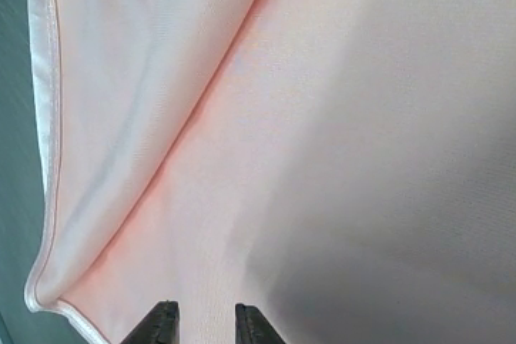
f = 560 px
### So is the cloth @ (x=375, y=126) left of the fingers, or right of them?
right

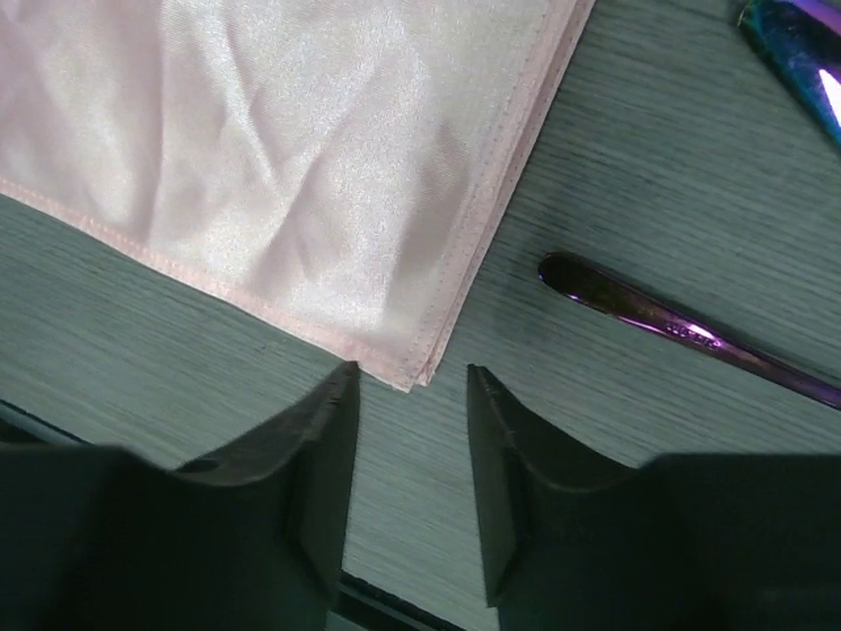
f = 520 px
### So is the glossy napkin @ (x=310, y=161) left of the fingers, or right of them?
left

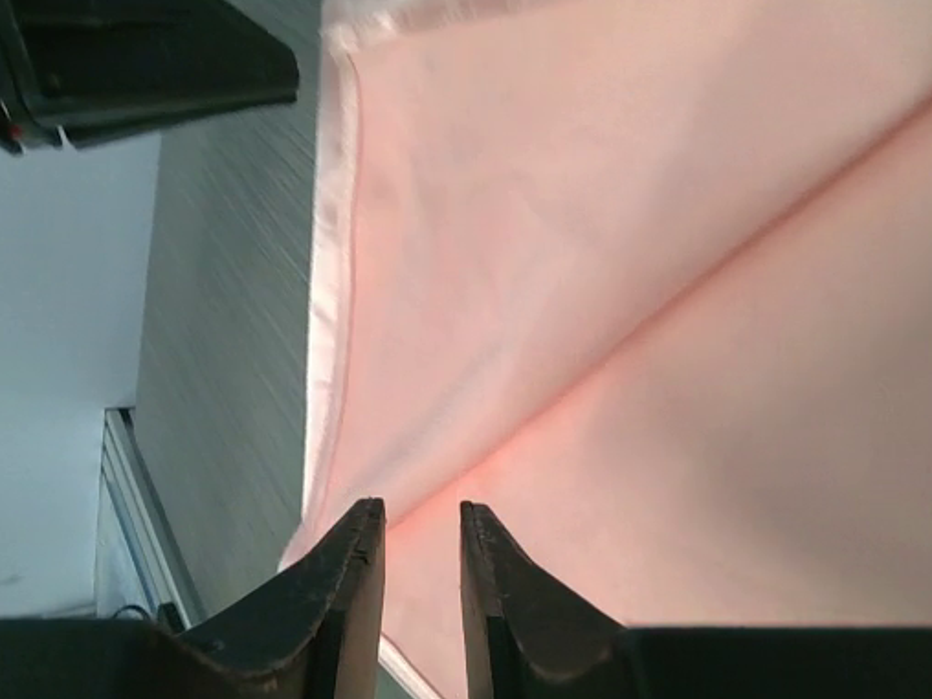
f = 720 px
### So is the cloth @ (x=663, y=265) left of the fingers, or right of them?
right

